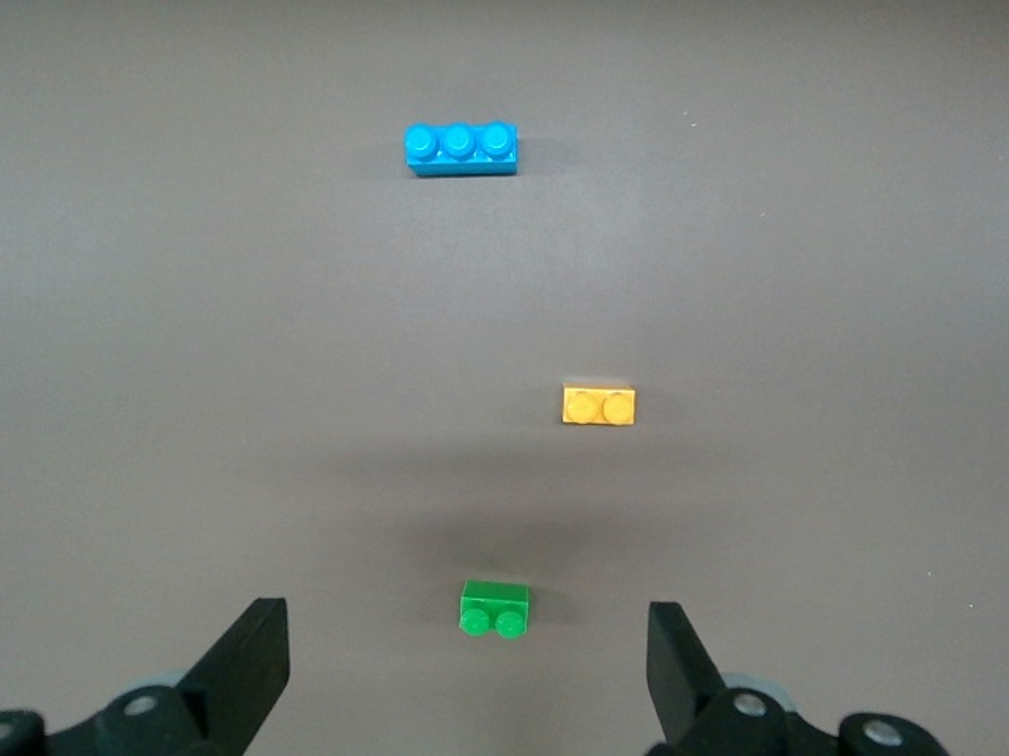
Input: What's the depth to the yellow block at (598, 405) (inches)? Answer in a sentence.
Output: The z-distance from the camera to the yellow block at (598, 405) is 21.0 in.
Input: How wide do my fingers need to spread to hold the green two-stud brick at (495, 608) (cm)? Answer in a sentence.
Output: The physical width of the green two-stud brick at (495, 608) comes out to 6.4 cm.
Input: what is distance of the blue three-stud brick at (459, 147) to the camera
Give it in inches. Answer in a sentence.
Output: In this image, the depth of the blue three-stud brick at (459, 147) is roughly 20.1 in.
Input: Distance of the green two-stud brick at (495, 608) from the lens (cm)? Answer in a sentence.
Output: The distance from the camera to the green two-stud brick at (495, 608) is 56.1 cm.
